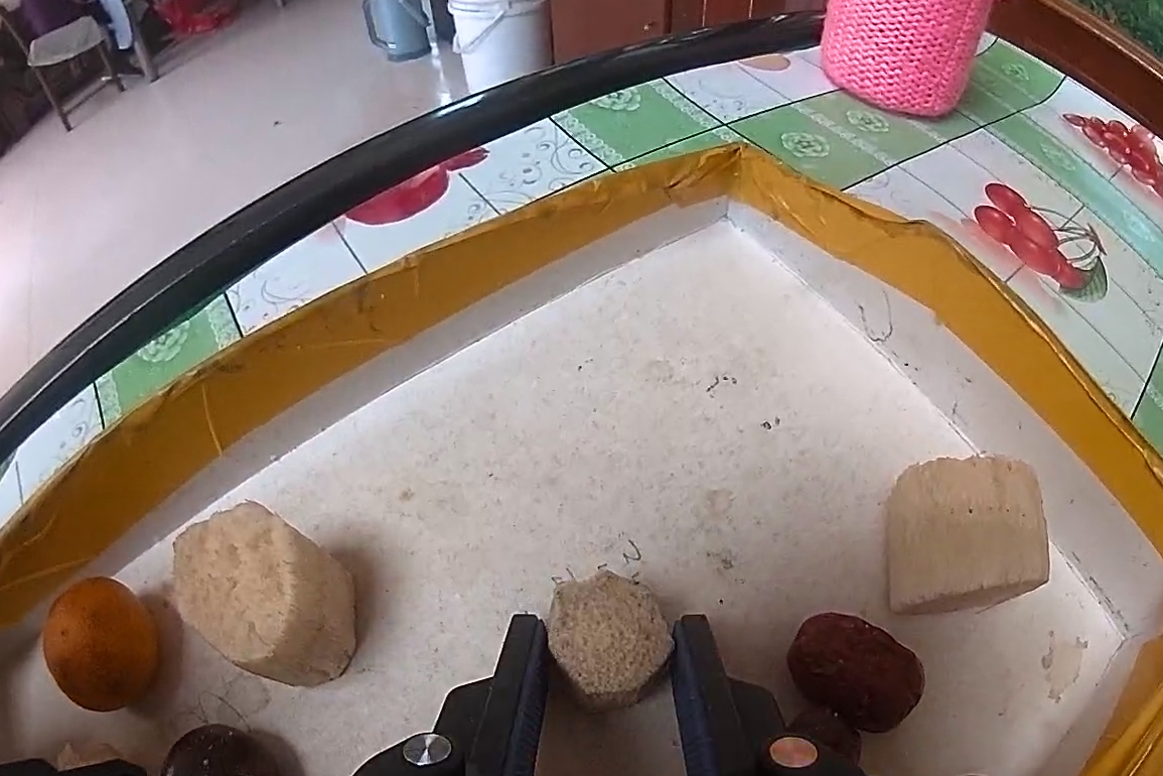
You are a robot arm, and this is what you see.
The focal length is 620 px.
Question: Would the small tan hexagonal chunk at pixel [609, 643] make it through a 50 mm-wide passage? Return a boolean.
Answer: True

